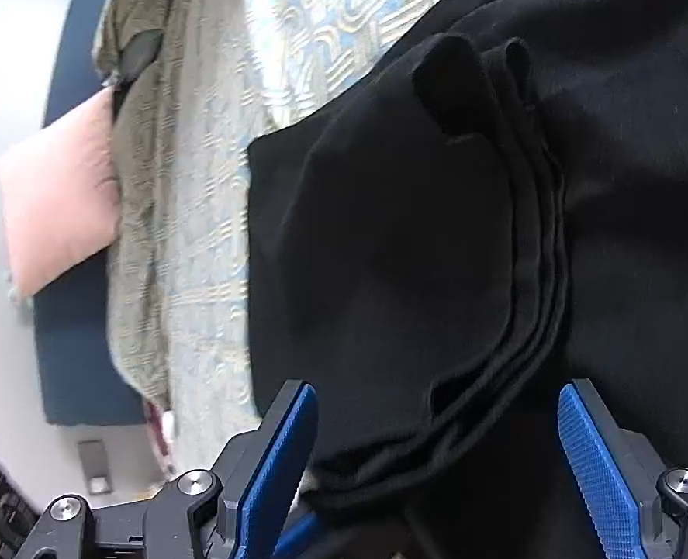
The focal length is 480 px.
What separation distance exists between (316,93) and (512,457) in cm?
24.4

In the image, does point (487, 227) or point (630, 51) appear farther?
point (487, 227)

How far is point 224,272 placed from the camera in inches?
18.36

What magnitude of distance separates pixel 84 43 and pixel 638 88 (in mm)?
1427

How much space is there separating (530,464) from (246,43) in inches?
18.10

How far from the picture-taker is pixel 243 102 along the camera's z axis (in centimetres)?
43.7

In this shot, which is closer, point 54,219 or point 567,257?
point 567,257

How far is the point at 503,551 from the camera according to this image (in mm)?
126

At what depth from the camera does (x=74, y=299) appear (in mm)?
1066

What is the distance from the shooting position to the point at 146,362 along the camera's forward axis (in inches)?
31.59

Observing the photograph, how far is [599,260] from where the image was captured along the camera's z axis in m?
0.10

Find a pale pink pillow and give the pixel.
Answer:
(55,207)

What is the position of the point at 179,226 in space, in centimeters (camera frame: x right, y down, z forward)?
(-24.4, -7.6, 67.7)

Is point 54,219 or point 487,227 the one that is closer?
point 487,227

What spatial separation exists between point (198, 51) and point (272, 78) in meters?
0.36

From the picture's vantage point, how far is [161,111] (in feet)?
2.64

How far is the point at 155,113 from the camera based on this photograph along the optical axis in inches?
32.26

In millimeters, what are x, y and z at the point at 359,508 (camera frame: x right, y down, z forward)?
(2, 55, 107)
